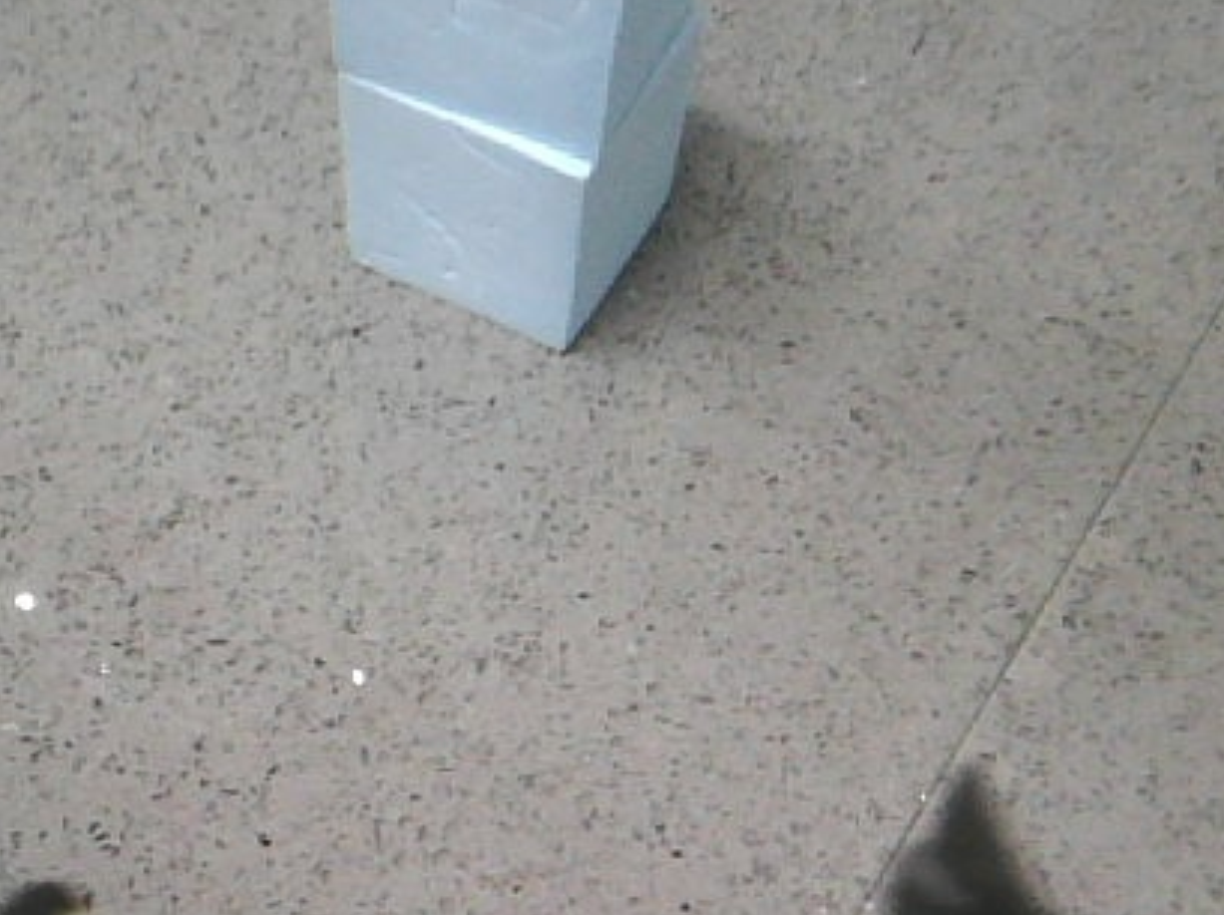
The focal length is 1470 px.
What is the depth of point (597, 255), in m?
0.336
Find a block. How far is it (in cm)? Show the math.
Position in the image: (519, 228)
Endpoints: (352, 229), (670, 174)
Span in the image = √((670 - 352)² + (229 - 174)²) = 323 px
True span ≈ 7.7 cm
Distance from the camera = focal length · true span / span in the image = 1470 · 7.7 / 323 = 35.0 cm
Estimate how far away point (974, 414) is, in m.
0.344
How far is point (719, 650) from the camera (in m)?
0.313
